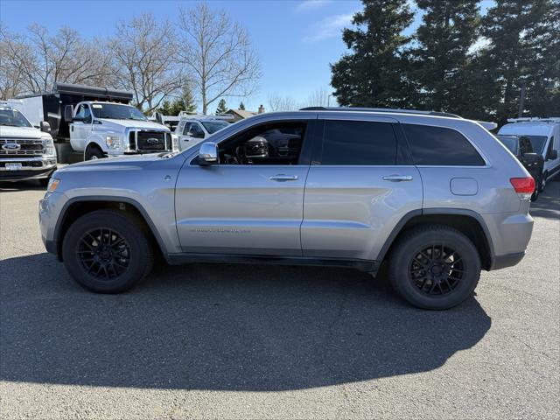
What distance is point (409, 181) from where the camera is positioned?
3.59m

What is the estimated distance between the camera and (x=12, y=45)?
42.2 metres

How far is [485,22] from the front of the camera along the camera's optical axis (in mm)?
25891

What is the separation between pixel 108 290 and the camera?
390 cm

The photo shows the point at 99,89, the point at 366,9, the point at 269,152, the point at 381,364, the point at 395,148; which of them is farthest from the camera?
the point at 366,9

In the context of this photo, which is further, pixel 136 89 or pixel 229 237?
pixel 136 89

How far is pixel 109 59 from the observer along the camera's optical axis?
43281mm

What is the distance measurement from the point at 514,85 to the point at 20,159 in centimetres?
2785

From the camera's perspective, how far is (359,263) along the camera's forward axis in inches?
147

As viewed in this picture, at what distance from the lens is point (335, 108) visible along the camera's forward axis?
4.02 m

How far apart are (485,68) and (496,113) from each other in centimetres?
299

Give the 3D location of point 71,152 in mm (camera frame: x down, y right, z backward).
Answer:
(-2044, -7442, -13945)

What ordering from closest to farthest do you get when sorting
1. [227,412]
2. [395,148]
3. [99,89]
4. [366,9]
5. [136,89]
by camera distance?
[227,412]
[395,148]
[99,89]
[366,9]
[136,89]

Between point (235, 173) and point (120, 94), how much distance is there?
13.3m

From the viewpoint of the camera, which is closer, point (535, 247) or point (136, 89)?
point (535, 247)

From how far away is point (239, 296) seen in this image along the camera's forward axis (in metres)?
3.99

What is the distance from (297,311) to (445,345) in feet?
4.26

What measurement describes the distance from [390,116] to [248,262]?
6.53ft

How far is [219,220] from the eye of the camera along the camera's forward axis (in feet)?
12.3

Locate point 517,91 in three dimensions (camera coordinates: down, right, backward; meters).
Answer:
(-7.80, 15.62, -25.72)

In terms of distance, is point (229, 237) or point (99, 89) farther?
point (99, 89)

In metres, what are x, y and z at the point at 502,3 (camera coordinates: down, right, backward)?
(-13.41, 14.49, -25.45)

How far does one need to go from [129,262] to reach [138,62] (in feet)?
143
